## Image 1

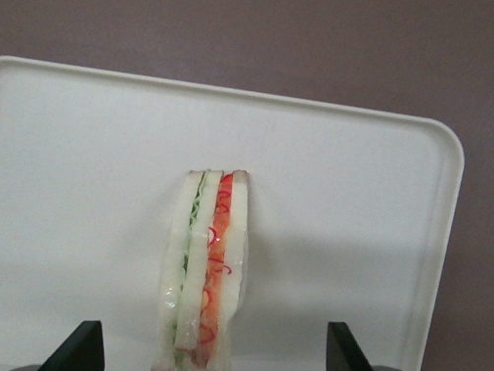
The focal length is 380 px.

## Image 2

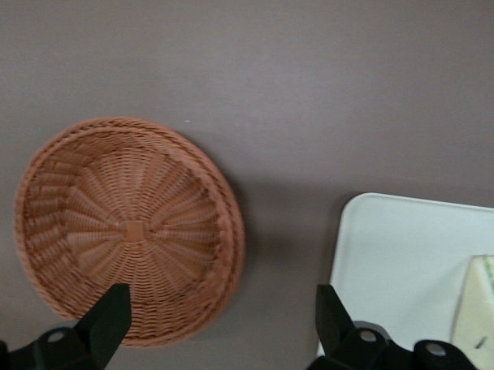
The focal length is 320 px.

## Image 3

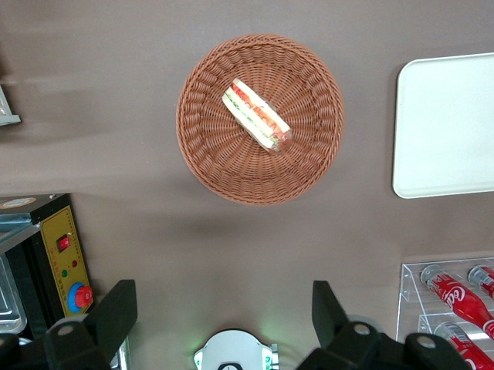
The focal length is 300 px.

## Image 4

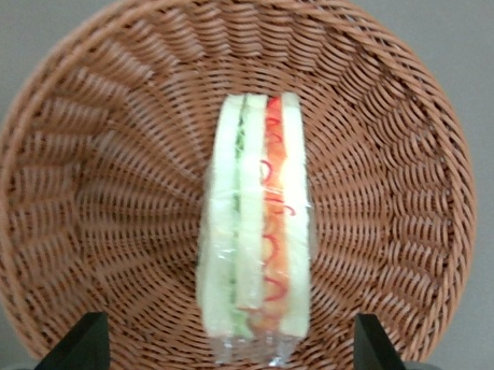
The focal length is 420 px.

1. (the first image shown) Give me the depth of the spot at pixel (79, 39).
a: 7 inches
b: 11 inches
b
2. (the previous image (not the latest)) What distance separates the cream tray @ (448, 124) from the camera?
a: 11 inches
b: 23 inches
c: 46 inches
b
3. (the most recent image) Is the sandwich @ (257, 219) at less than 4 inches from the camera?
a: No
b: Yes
a
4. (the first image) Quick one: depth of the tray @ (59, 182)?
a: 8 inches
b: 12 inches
b
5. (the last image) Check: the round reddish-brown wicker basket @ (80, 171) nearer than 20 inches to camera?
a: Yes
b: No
a
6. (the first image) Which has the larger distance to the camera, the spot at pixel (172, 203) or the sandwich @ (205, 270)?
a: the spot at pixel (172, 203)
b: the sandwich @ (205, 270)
a
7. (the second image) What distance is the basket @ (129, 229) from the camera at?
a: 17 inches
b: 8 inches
a
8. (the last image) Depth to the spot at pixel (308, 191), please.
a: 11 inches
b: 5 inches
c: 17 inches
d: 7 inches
a
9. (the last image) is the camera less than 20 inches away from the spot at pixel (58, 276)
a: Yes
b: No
a
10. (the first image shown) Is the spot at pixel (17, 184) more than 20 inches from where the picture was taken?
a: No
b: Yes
a
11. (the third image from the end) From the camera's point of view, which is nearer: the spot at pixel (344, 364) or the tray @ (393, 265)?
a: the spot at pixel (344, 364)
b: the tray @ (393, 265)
a
